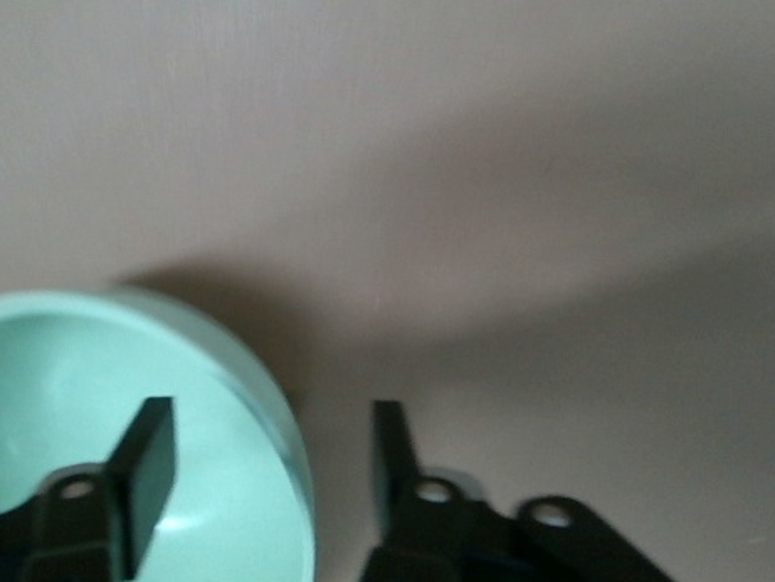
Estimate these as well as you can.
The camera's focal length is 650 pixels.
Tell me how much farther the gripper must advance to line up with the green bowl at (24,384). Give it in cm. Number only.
5.4

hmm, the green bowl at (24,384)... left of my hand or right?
left

